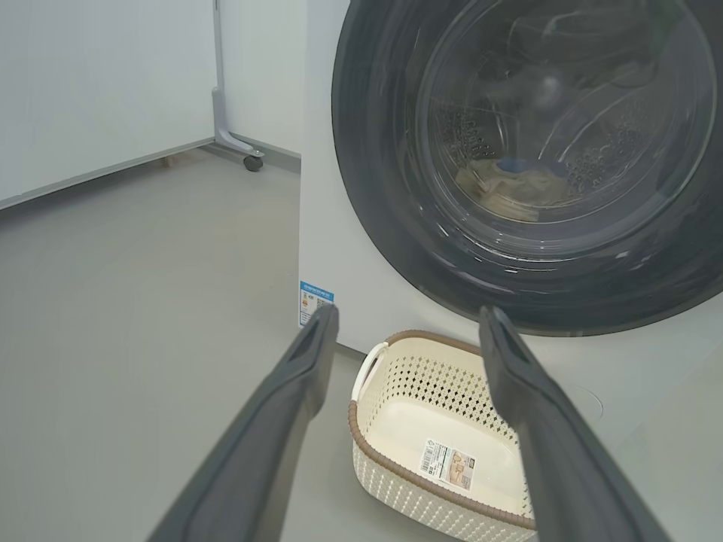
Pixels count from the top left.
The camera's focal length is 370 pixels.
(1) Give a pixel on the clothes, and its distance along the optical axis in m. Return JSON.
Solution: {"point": [509, 186], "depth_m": 0.444}
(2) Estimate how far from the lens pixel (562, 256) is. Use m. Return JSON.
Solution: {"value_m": 0.438}
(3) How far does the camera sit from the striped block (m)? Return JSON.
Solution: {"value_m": null}
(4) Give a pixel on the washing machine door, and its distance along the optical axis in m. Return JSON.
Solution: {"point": [378, 187], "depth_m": 0.456}
